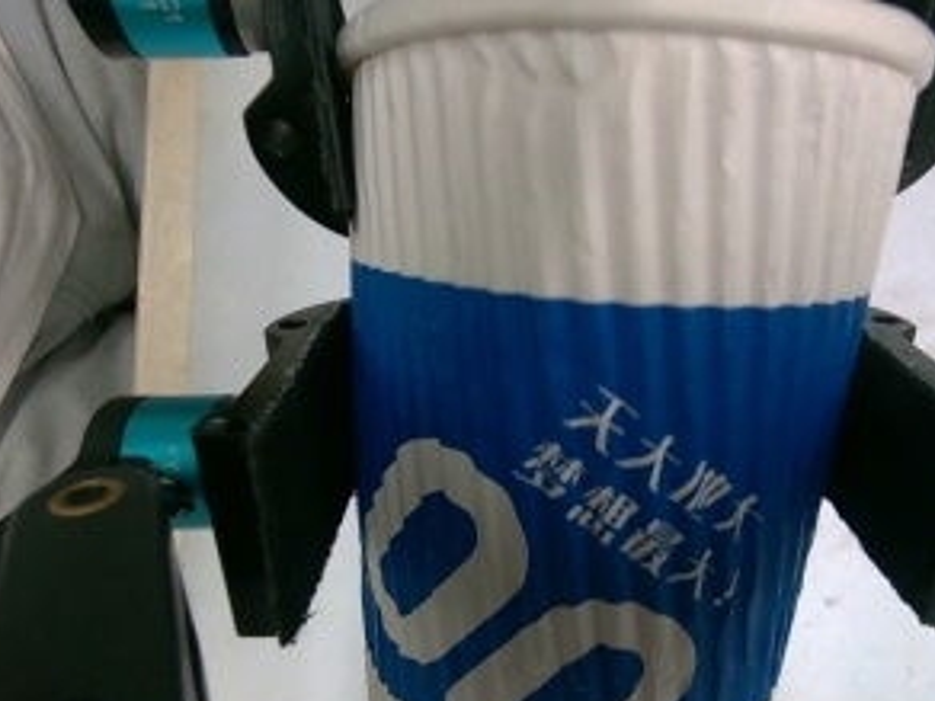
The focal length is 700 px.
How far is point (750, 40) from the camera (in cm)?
5.3
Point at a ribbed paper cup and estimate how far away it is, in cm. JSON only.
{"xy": [632, 155], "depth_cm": 5.5}
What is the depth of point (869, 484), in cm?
8.9
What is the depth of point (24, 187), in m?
0.246
